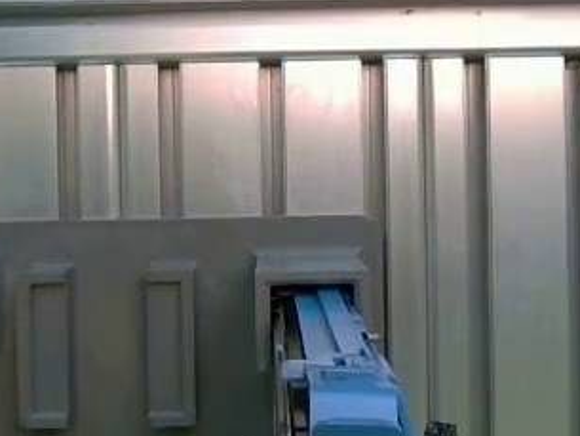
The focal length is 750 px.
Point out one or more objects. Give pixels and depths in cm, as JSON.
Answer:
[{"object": "disk", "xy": [335, 355], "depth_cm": 18.0}]

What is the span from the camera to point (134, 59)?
0.29 meters

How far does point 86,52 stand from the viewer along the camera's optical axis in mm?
287

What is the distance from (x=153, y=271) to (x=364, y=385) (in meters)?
0.14

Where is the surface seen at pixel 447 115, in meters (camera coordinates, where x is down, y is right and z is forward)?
(-0.040, 0.062, 0.291)

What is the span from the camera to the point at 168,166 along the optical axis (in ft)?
0.96

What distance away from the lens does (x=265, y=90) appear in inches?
11.47

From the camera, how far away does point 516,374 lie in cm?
30.0

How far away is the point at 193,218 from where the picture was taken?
0.29 m

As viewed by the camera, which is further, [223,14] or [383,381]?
[223,14]

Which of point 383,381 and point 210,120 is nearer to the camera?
point 383,381

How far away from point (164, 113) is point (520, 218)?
0.14m

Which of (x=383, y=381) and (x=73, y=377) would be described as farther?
(x=73, y=377)

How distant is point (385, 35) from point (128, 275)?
13.4cm

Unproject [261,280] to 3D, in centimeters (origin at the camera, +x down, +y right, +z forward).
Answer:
(2.0, -0.9, 25.3)

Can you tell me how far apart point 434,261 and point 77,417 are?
5.86 inches

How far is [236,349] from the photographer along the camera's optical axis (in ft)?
0.95

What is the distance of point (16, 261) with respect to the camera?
28.5 centimetres
